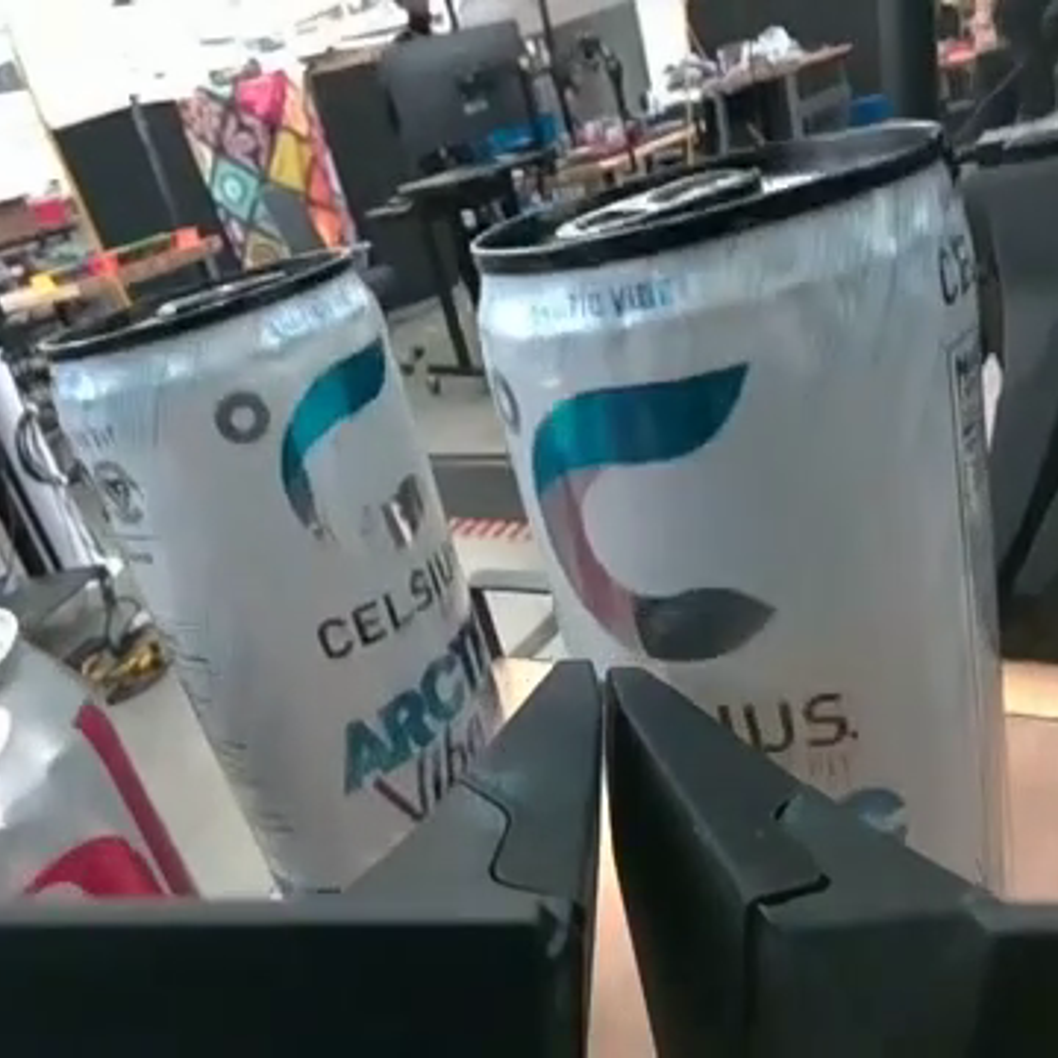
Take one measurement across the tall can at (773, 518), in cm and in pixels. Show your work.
Actual size ≈ 5.1 cm
Opposite edges: (540, 536), (985, 503)
Apparent size = √((985 - 540)² + (536 - 503)²) = 446 px
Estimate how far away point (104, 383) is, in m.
0.14
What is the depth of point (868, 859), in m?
0.06
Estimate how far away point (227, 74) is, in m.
5.04
